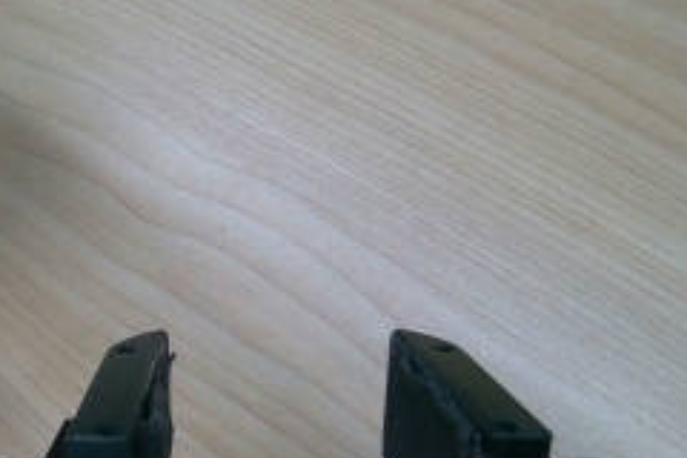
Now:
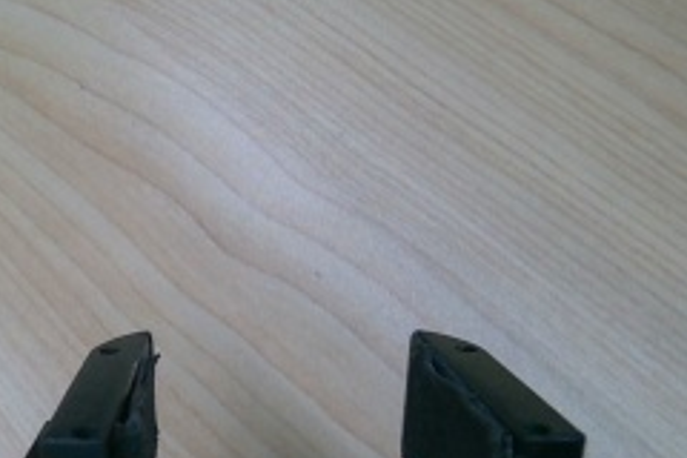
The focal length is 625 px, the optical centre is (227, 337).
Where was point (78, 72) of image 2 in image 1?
[5, 89]
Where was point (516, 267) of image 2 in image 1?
[386, 200]
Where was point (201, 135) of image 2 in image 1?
[114, 127]
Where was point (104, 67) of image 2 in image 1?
[27, 82]
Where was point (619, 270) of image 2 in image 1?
[471, 191]
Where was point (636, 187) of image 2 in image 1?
[480, 122]
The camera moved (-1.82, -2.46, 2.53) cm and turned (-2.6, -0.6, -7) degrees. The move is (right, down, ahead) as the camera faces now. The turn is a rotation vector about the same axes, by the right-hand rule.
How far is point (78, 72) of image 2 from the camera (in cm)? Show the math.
In image 1: (5, 89)
Lens distortion: small
With the camera's turn undone = (5, 89) rotated by (2.6, 0.6, 7) degrees = (42, 31)
Disparity in y = 31 - 72 = -41 px
Pixels from centre = 31 - 337 = -306 px
Depth = (focal length · move down - pixels from centre · move ahead) / disparity = (625 · (-2.46) - (-306) · 2.53) / (-41) = (-1537.5 - (-774.18)) / (-41) = -763.32 / (-41) = 18.6 cm
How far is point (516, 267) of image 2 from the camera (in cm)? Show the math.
In image 1: (386, 200)
Lens distortion: small
With the camera's turn undone = (386, 200) rotated by (2.6, 0.6, 7) degrees = (412, 191)
Disparity in x = 412 - 516 = -104 px
Pixels from centre = 412 - 227 = 185 px
Depth = (focal length · move right - pixels from centre · move ahead) / disparity = (625 · (-1.82) - 185 · 2.53) / (-104) = (-1137.5 - 468.05) / (-104) = -1605.55 / (-104) = 15.4 cm
